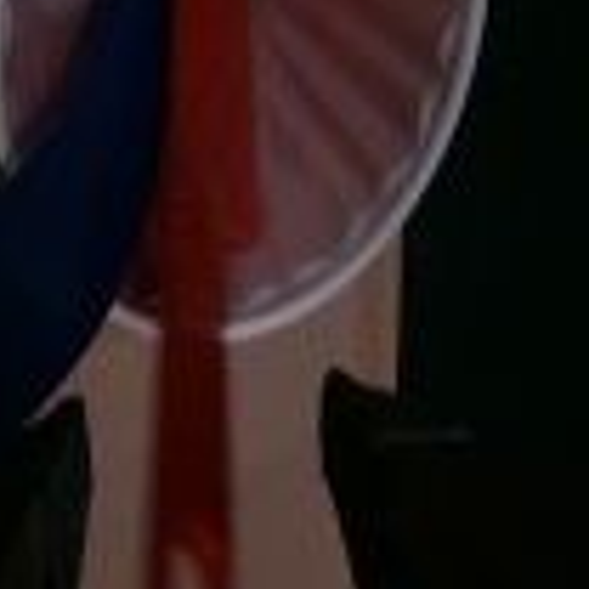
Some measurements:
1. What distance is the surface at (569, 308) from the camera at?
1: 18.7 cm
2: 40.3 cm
2: 40.3 cm
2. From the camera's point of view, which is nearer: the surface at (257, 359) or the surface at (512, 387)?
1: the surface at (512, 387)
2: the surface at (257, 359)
2: the surface at (257, 359)
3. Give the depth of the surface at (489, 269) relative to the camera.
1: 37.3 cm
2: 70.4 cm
1: 37.3 cm
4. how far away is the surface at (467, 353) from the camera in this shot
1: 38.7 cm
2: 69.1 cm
1: 38.7 cm
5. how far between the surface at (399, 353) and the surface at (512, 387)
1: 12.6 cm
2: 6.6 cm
2: 6.6 cm
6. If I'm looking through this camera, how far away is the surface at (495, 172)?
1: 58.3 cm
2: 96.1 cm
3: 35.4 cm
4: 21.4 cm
3: 35.4 cm
